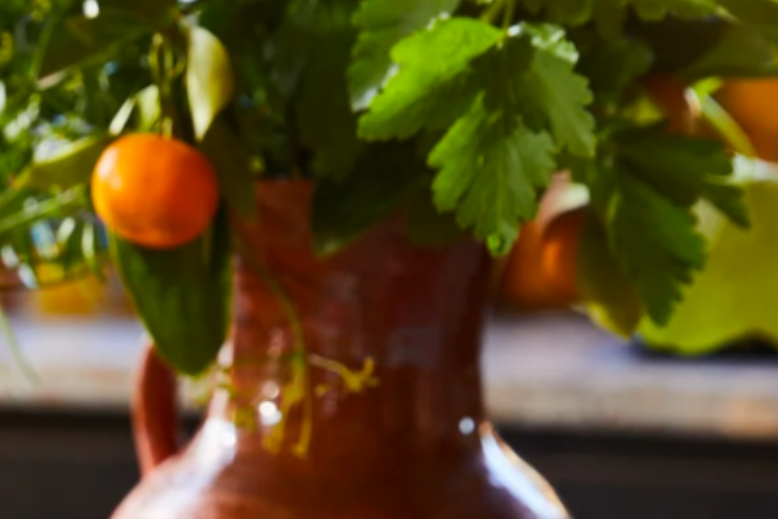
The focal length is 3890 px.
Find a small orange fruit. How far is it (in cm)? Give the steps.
Location: (153, 190)
Opposite edges: (93, 172), (217, 209)
Apparent size = sqrt((217 - 93)^2 + (209 - 172)^2) = 129 px
True size: about 3.7 cm
Depth = focal length * true size / apparent size = 3890 * 3.7 / 129 = 111.6 cm
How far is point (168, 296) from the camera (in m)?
1.174
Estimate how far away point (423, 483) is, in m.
1.214
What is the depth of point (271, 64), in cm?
115.8
